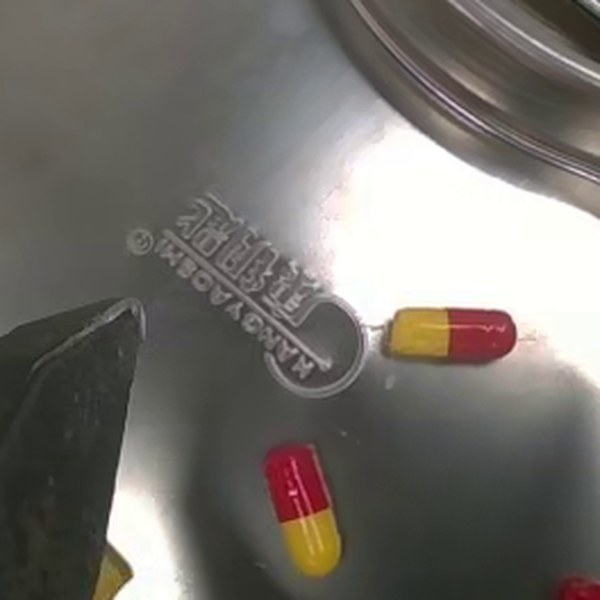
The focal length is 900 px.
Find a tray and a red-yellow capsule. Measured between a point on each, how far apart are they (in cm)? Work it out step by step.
Tray: pixel (132, 28), depth ~ 14.9 cm
Red-yellow capsule: pixel (294, 471), depth ~ 12.9 cm
Gap in the image plane ~ 7.5 cm
Depth gap = 14.9 - 12.9 = 2.0 cm
Straight-line distance = sqrt(gap in the image plane**2 + depth gap**2) = sqrt(7.5**2 + 2.0**2) = 7.8 cm
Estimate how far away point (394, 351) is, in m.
0.134
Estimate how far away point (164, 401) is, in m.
0.136
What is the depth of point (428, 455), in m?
0.136
